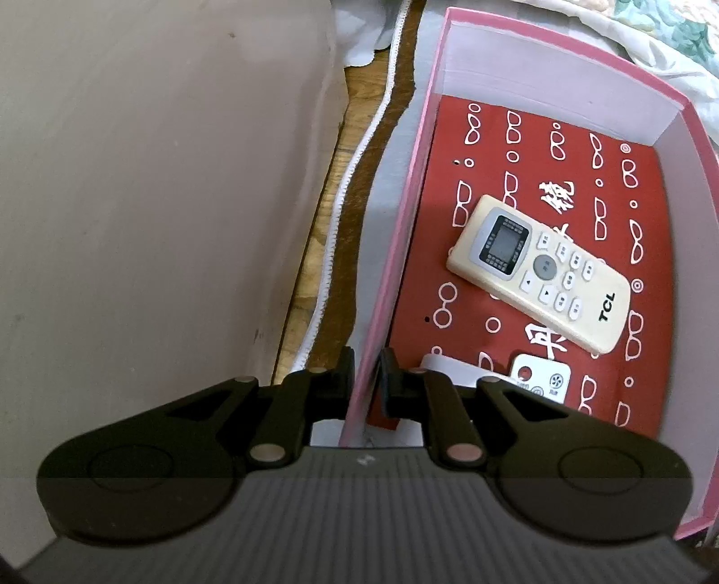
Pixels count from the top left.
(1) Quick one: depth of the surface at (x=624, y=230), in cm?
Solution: Roughly 17.6 cm.
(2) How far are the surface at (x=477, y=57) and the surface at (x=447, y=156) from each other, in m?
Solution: That's roughly 0.092 m.
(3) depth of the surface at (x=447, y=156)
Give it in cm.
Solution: It's 21.5 cm away.
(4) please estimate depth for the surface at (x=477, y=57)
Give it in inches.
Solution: 8.1 in, roughly.
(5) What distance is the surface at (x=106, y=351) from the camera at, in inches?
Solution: About 3.3 in from the camera.
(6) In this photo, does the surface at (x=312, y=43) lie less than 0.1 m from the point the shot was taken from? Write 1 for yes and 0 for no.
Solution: 0
